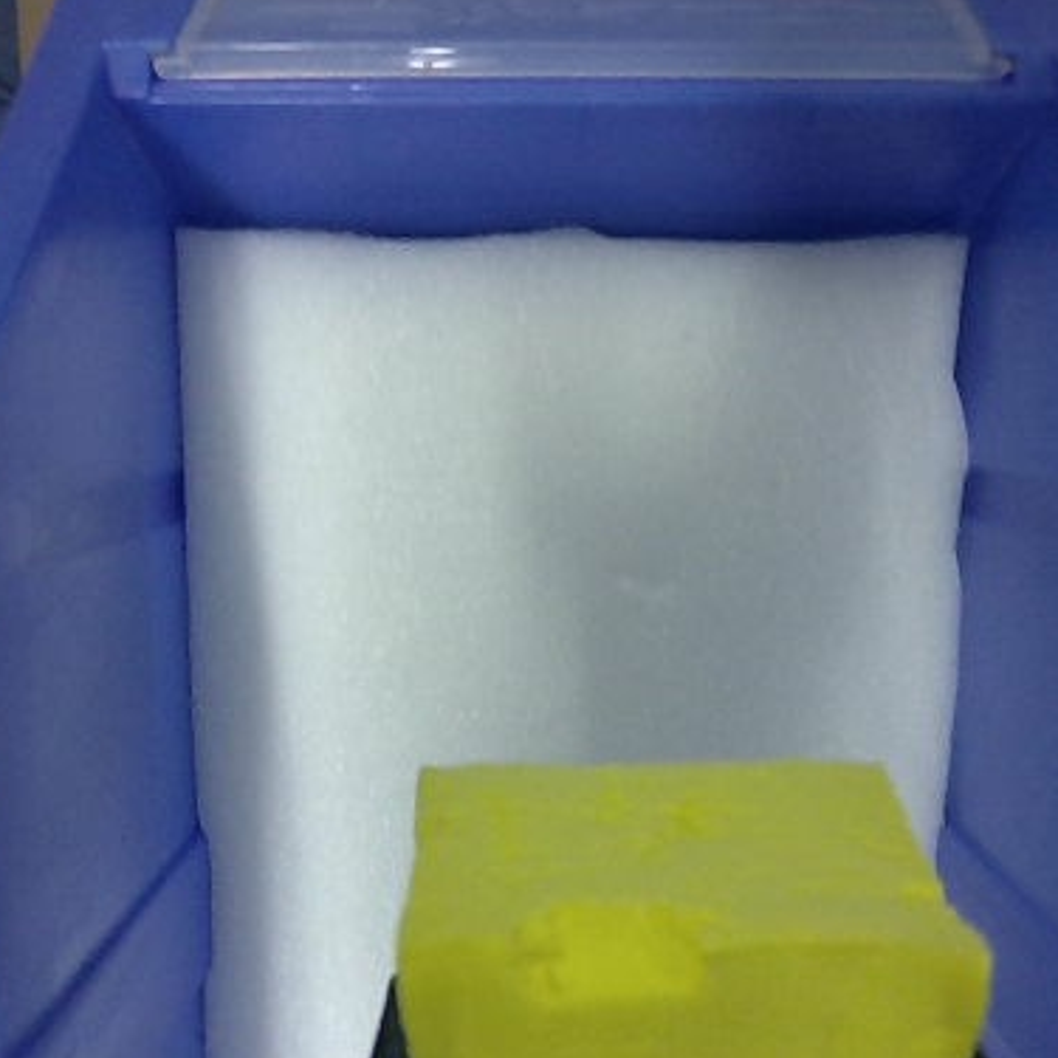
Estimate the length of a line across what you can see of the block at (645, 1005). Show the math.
Actual span ≈ 5.8 cm
Opposite edges: (402, 1005), (988, 1005)
Span in pixels = 988 - 402 = 586 px
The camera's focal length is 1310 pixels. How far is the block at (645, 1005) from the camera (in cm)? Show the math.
Depth = focal length × actual span / span in pixels = 1310 × 5.8 / 586 = 13.0 cm
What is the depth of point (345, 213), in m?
0.290
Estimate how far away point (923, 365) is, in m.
0.297
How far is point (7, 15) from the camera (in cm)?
30.8
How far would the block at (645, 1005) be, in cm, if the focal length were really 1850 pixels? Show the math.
Depth = focal length × actual span / span in pixels = 1850 × 5.8 / 586 = 18.3 cm
